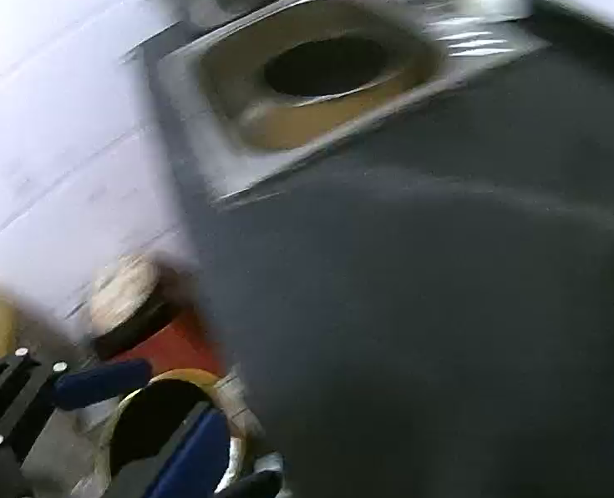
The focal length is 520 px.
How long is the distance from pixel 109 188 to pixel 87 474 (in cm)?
75.1

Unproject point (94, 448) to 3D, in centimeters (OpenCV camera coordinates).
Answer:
(-60.2, 51.7, 123.3)

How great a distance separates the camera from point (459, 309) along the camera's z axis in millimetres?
354

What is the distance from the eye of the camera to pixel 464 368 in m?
0.324

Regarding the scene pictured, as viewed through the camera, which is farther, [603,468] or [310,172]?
[310,172]

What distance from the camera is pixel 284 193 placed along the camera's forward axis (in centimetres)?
50.4

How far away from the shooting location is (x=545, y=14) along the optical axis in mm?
559

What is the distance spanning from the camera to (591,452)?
0.256 meters

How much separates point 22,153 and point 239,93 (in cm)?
65.4

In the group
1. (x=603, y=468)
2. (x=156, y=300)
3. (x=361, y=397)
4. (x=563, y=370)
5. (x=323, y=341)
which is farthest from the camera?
(x=156, y=300)

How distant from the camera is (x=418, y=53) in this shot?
0.633 meters

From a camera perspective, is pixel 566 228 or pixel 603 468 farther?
pixel 566 228

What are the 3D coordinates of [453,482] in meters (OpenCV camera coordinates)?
(0.083, 0.143, 0.279)

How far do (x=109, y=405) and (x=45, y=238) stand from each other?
0.446m

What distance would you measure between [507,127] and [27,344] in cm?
119.9

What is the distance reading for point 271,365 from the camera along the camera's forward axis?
0.380m

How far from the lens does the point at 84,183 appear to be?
3.789 ft

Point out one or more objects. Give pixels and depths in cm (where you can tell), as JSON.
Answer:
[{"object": "dark desk", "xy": [509, 304], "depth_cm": 34.2}, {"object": "steel sink", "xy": [326, 78], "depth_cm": 71.7}, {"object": "round bin", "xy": [175, 421]}]
